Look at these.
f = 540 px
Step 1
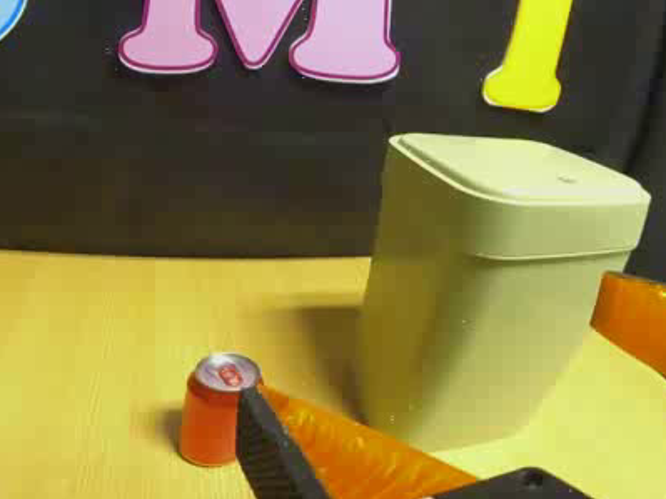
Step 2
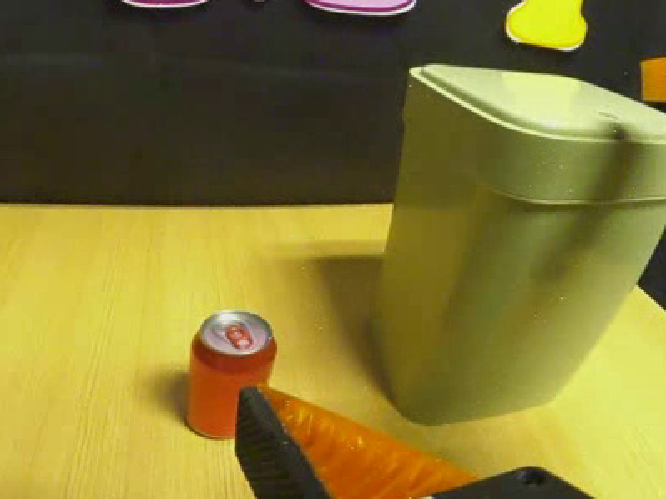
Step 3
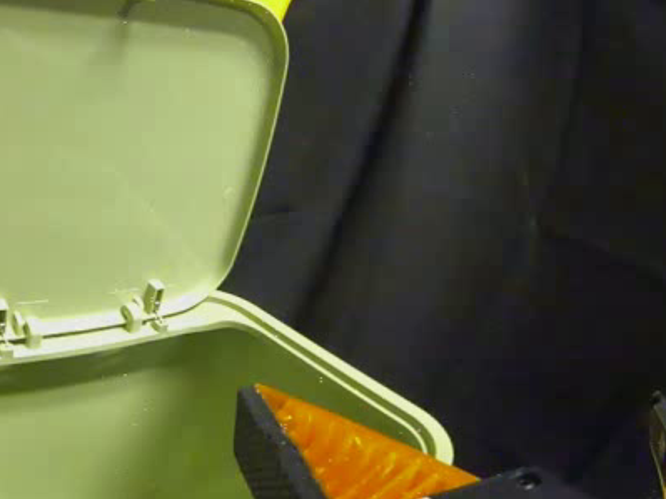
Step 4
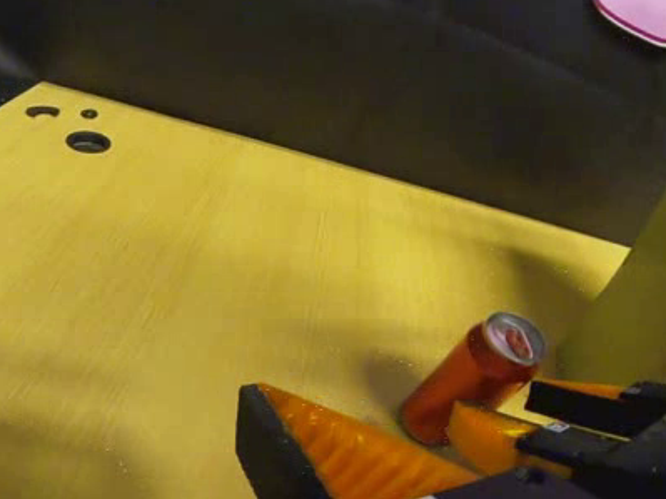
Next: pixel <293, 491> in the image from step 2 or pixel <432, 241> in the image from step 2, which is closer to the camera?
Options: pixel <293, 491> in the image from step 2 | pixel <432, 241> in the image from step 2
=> pixel <293, 491> in the image from step 2
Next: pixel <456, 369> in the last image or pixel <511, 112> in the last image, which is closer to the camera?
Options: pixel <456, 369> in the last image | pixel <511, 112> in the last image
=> pixel <456, 369> in the last image
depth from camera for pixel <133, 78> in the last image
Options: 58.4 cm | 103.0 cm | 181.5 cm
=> 58.4 cm
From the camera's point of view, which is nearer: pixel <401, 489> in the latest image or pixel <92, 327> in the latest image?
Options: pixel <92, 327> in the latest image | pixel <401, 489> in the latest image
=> pixel <401, 489> in the latest image
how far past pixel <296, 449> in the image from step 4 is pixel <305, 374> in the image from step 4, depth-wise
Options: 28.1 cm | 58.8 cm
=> 28.1 cm
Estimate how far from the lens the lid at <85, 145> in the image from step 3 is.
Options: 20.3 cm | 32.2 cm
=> 20.3 cm
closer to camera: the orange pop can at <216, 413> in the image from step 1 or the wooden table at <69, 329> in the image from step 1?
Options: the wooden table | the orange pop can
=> the orange pop can
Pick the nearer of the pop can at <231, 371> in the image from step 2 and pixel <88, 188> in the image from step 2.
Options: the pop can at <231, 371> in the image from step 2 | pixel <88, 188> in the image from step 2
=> the pop can at <231, 371> in the image from step 2
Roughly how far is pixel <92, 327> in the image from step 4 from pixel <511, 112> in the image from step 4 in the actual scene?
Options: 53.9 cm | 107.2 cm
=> 53.9 cm
